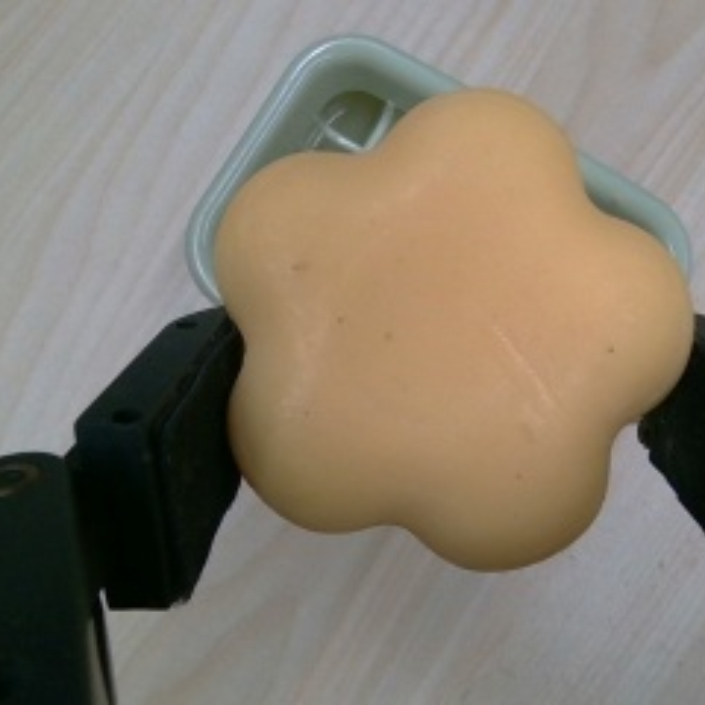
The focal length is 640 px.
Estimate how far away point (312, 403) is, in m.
0.077
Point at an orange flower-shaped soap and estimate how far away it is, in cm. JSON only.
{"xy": [462, 315], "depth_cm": 7.8}
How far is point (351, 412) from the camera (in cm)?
7.7
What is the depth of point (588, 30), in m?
0.207
